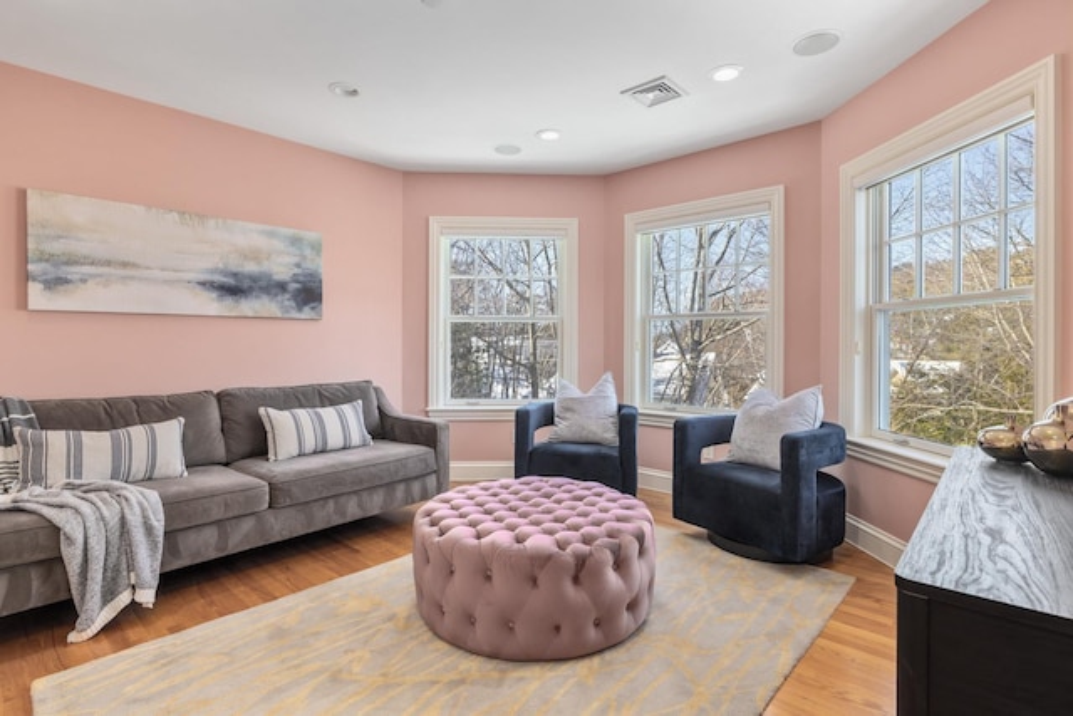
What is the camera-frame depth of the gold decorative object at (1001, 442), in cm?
162.5
